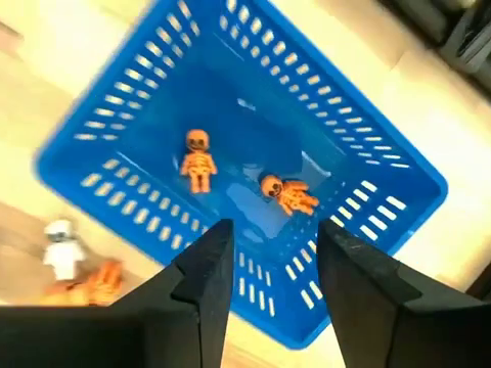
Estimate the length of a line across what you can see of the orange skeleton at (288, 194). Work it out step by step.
Physical span ~ 1.9 cm
Edges: (280, 205), (300, 181)
Span in the image = sqrt((300 - 280)**2 + (205 - 181)**2) = 31 px
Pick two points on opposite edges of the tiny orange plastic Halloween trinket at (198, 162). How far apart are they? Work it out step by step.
Physical span ~ 3.5 cm
Edges: (198, 130), (198, 192)
Span in the image = 192 - 130 = 62 px
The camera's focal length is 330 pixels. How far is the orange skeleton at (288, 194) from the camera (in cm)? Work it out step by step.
Depth = focal length * physical span / span in the image = 330 * 1.9 / 31 = 20.2 cm
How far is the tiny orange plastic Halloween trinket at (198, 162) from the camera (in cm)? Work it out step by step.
Depth = focal length * physical span / span in the image = 330 * 3.5 / 62 = 18.6 cm
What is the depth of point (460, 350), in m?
0.046
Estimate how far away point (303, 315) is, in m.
0.177
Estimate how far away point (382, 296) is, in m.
0.066
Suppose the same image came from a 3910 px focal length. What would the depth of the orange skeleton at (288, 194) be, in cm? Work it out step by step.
Depth = focal length * physical span / span in the image = 3910 * 1.9 / 31 = 239.6 cm
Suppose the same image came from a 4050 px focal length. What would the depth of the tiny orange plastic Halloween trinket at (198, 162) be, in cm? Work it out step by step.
Depth = focal length * physical span / span in the image = 4050 * 3.5 / 62 = 228.6 cm
